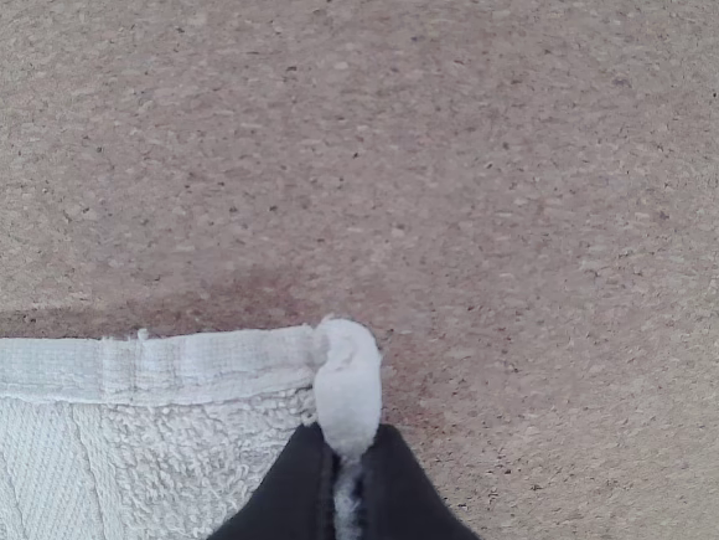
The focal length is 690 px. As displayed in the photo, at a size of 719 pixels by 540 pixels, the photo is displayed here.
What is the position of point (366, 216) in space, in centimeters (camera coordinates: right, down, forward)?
(0.1, -0.8, 10.0)

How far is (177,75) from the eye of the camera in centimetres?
9.7

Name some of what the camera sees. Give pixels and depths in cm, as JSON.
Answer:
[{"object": "towel", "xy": [192, 469], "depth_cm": 10.2}]

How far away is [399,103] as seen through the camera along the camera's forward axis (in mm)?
98

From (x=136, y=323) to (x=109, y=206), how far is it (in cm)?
1.9

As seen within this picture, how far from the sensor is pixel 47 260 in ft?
0.327

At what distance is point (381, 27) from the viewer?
0.318ft

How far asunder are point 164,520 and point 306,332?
1.64 inches

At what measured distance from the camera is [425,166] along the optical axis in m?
0.099

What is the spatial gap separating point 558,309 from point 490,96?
34 millimetres

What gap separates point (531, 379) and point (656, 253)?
0.096 ft

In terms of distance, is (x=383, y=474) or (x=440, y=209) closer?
(x=383, y=474)

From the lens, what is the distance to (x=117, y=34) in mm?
96

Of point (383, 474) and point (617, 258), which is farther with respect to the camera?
point (617, 258)

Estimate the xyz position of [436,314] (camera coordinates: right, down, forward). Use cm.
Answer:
(1.2, 0.7, 10.2)

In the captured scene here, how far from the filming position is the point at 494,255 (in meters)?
0.101

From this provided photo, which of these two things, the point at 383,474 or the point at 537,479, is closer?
the point at 383,474

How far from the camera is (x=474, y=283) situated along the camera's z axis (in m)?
0.102
